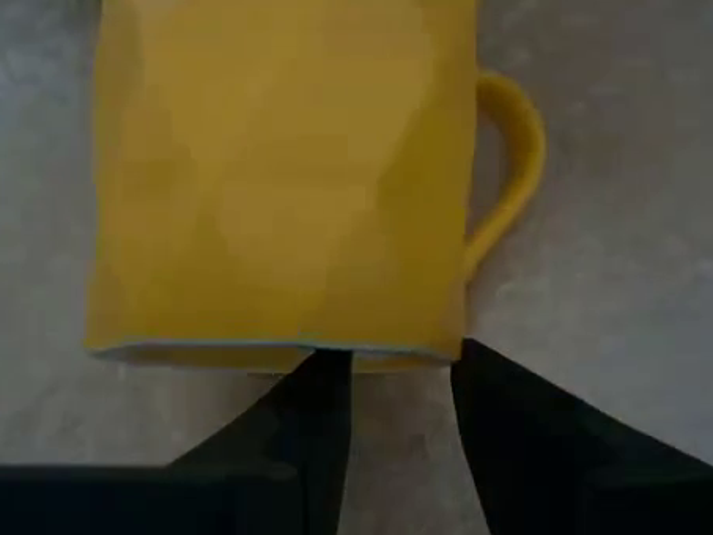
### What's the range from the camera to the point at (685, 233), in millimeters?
Approximately 168 millimeters.

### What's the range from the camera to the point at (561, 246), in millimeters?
Approximately 170 millimeters.

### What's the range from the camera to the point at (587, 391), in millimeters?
Approximately 144 millimeters.

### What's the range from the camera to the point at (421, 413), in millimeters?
Approximately 145 millimeters.

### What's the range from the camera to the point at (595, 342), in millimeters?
Approximately 151 millimeters.

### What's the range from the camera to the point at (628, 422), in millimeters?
Approximately 138 millimeters.

